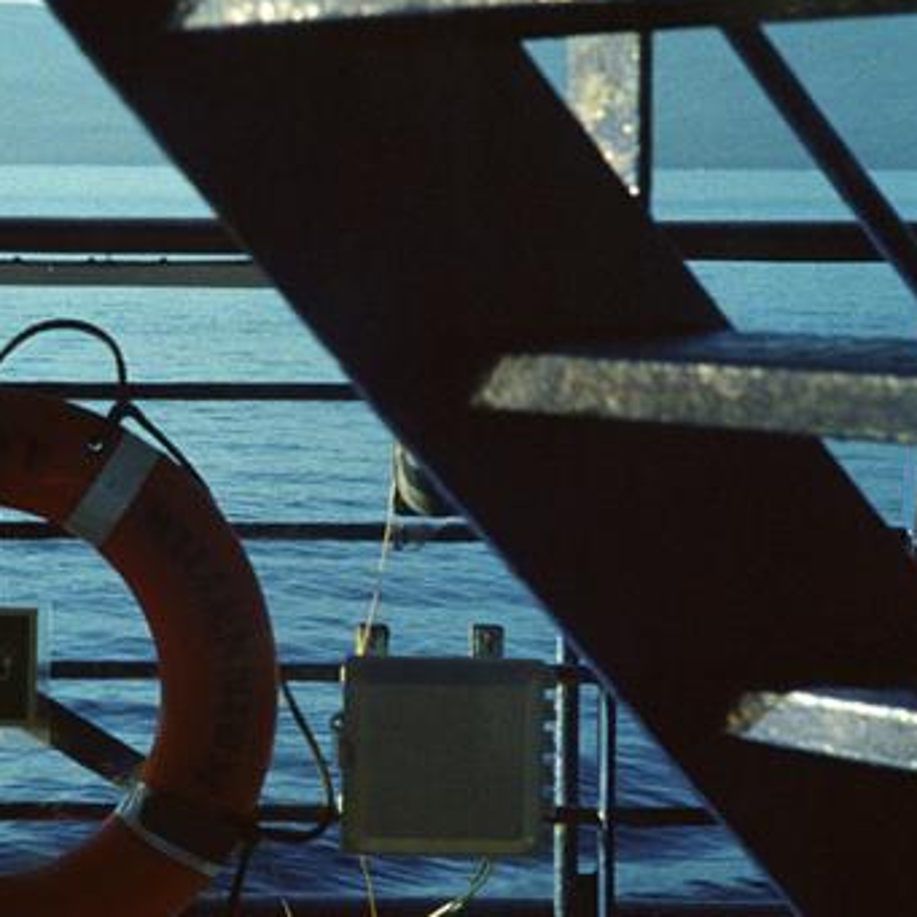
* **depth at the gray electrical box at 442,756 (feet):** 14.8
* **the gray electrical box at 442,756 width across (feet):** 0.8
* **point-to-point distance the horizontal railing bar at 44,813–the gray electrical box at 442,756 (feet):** 1.7
